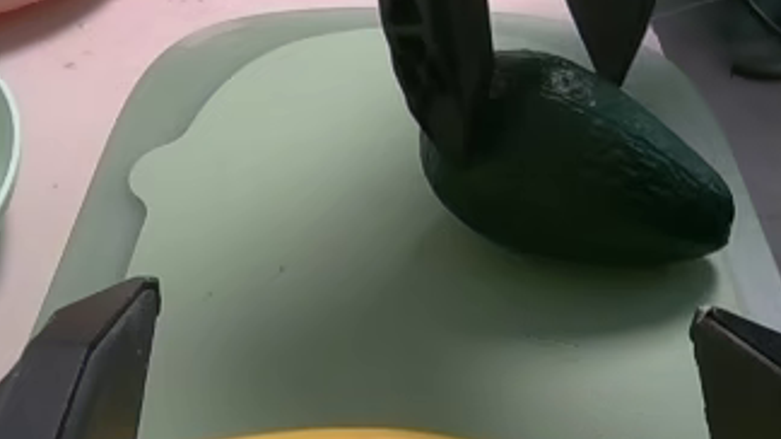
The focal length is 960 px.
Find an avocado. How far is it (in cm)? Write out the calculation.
Pixel: (579, 174)
Opposite edges: (523, 251), (643, 109)
Size in pixels = √((643 - 523)² + (251 - 109)²) = 186 px
Actual size ≈ 5.3 cm
Distance = focal length × actual size / size in pixels = 960 × 5.3 / 186 = 27.4 cm
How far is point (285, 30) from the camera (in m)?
0.407
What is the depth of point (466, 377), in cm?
26.7
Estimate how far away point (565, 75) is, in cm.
27.3
